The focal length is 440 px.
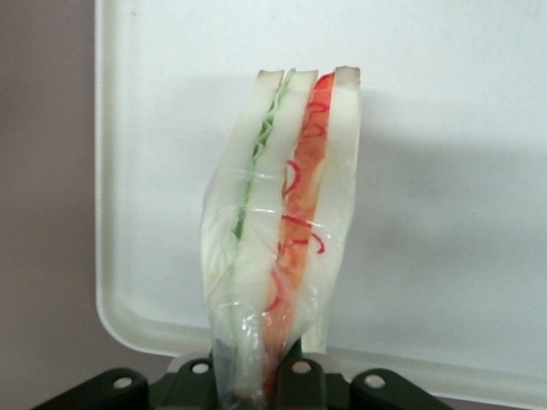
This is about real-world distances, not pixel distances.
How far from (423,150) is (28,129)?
24.0 cm

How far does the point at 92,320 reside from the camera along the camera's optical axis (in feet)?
1.040

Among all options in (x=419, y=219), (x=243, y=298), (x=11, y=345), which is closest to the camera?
(x=243, y=298)

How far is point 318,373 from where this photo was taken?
11.6cm

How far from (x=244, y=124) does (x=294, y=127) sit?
0.019 m

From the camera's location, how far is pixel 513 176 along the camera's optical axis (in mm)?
251

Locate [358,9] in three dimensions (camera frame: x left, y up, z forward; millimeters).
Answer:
(-46, 105, 231)

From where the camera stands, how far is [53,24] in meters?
0.253

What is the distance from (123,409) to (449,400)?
0.885 ft

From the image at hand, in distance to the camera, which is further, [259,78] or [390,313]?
[390,313]

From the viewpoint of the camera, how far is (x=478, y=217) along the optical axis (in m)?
0.261

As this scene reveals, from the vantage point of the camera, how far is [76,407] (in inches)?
4.09

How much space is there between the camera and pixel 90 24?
0.251 metres

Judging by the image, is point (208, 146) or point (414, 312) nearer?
point (208, 146)

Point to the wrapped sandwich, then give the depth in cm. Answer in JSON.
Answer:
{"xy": [279, 221], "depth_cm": 13.9}

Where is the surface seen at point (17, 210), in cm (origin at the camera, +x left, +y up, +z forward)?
(16.7, -0.4, 29.5)

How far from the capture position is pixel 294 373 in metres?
0.116

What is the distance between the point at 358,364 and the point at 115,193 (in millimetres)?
198
